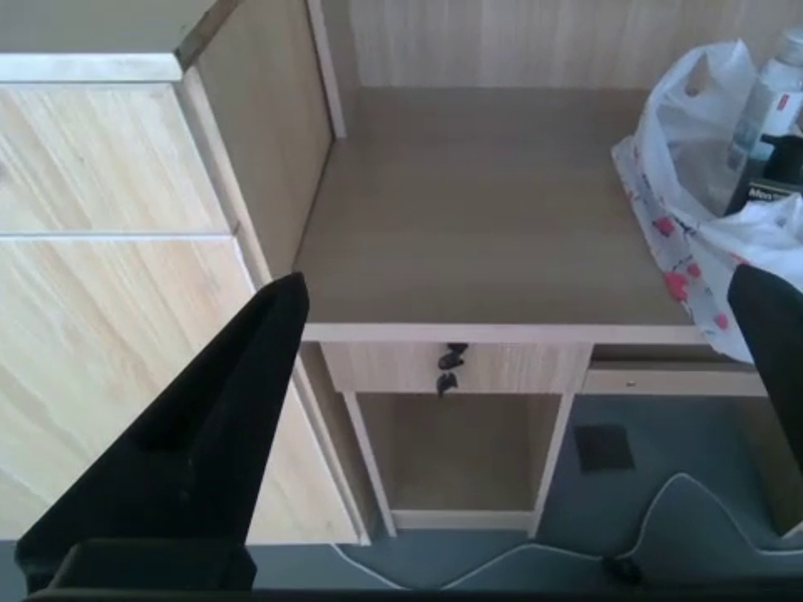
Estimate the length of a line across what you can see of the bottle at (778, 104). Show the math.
Actual span ≈ 5.0 cm
Opposite edges: (752, 92), (799, 114)
Span in pixels = √((799 - 752)² + (114 - 92)²) = 52 px
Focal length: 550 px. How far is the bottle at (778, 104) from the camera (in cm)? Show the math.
Depth = focal length · actual span / span in pixels = 550 · 5.0 / 52 = 52.9 cm
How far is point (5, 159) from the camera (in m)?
0.382
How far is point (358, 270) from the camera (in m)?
0.558
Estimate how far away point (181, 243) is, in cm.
44.0
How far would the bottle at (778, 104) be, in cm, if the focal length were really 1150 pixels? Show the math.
Depth = focal length · actual span / span in pixels = 1150 · 5.0 / 52 = 110.6 cm
